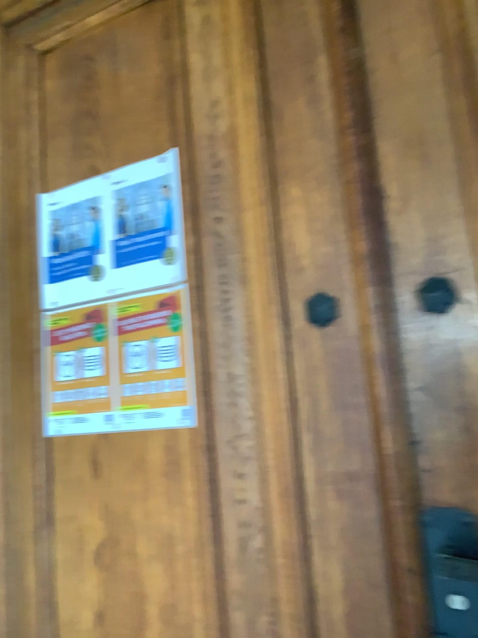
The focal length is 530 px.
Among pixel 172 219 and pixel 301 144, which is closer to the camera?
pixel 301 144

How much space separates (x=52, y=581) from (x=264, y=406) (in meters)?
0.68

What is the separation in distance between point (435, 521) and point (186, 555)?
0.49 m

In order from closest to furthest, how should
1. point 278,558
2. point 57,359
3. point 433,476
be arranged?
point 433,476
point 278,558
point 57,359

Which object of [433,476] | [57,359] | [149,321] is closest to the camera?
[433,476]

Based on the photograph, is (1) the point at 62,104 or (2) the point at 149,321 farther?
(1) the point at 62,104

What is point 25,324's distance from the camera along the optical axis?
137cm

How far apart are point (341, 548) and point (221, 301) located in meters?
0.51

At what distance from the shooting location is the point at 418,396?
89 centimetres

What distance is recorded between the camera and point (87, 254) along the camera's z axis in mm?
1275

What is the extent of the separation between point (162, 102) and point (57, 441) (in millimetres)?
828

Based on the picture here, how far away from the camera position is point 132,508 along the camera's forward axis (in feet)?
3.72

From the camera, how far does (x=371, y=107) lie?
98 cm

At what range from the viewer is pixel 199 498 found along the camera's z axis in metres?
1.04

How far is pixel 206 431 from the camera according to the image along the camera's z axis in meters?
1.04

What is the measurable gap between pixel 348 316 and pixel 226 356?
259 mm

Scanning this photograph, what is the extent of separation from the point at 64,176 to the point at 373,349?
893 mm

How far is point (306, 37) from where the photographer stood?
3.50 feet

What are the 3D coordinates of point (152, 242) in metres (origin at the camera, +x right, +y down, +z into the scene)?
(-0.19, -0.16, 1.18)

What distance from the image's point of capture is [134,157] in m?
1.24

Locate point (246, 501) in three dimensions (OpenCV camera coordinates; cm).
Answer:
(2, 36, 101)

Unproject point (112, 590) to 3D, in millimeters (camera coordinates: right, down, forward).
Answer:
(-271, 599, 1138)

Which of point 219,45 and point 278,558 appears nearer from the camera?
point 278,558
